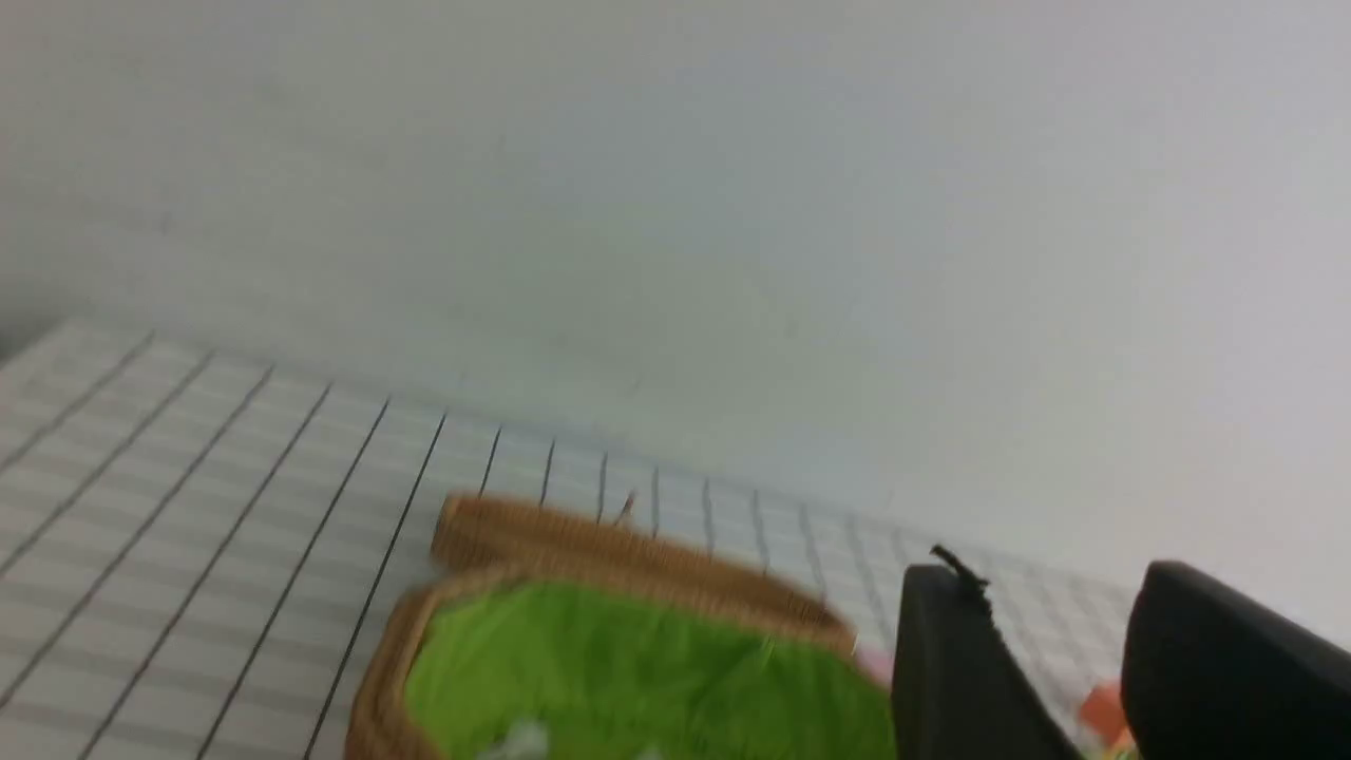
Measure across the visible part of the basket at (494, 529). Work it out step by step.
Physical size ≈ 25.2 cm
Opposite edges: (439, 520), (825, 604)
Apparent size = √((825 - 439)² + (604 - 520)²) = 395 px
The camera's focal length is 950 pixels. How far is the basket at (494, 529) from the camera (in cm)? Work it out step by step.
Distance = focal length × physical size / apparent size = 950 × 25.2 / 395 = 60.6 cm
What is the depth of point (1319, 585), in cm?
93.8
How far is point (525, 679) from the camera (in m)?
0.502
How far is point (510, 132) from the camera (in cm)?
68.3
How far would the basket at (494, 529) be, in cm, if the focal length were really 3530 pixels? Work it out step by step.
Distance = focal length × physical size / apparent size = 3530 × 25.2 / 395 = 225.2 cm
